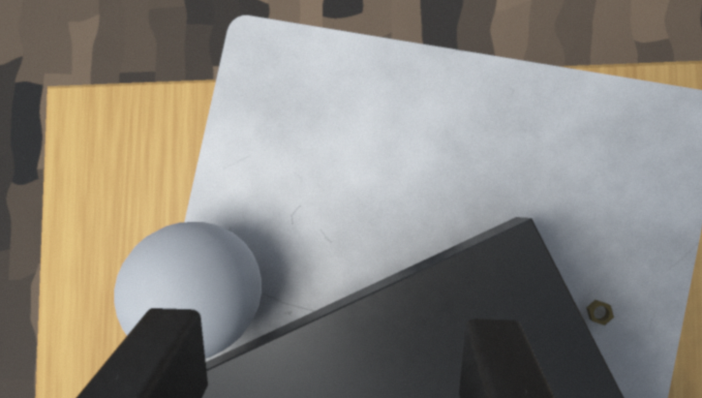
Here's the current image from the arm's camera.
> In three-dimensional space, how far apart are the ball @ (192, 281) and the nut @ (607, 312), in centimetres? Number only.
18.3
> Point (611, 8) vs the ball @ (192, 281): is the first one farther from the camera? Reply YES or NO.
YES
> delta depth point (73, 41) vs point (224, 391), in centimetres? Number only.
78.2
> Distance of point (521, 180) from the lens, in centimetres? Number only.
22.7
